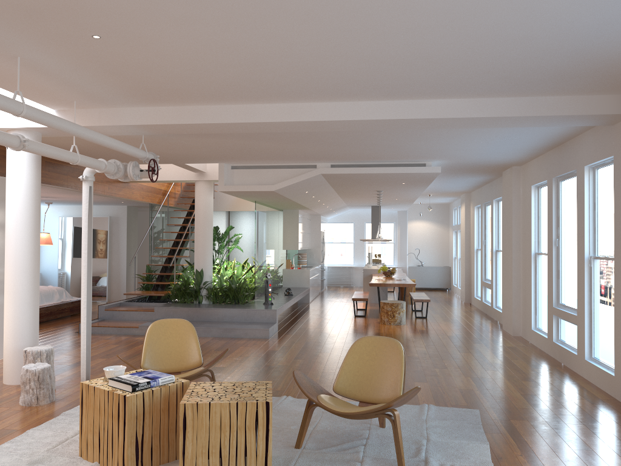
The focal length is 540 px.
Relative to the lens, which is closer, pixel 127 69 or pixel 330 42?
pixel 330 42

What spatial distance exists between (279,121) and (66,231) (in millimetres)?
10015

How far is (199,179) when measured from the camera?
9.63 metres

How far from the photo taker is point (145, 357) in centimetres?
483

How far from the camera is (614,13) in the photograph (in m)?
3.08

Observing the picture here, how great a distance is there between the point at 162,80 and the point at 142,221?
1065 cm

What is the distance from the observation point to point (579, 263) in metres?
6.08

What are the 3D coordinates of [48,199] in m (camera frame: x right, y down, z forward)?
(-5.59, -0.71, 11.49)

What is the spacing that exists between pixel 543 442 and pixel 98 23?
420 centimetres

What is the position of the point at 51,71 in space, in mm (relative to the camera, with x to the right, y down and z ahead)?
(-2028, -1259, 4206)

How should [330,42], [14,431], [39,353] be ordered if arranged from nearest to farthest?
[330,42]
[14,431]
[39,353]

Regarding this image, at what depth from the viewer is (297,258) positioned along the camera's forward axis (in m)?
15.7

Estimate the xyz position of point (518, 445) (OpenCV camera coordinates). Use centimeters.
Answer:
(152, 155, 393)

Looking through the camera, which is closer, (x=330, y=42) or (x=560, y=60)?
(x=330, y=42)

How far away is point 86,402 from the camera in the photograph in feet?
11.8

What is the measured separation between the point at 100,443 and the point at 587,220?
5.27 m

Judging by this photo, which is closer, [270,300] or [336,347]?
[336,347]

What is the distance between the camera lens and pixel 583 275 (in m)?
5.97

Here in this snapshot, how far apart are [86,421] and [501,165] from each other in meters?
7.11

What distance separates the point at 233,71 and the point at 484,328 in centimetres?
690

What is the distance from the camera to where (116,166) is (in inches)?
229

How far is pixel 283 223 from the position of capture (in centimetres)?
1320

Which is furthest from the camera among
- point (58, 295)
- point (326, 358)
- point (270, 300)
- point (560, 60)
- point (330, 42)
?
point (58, 295)
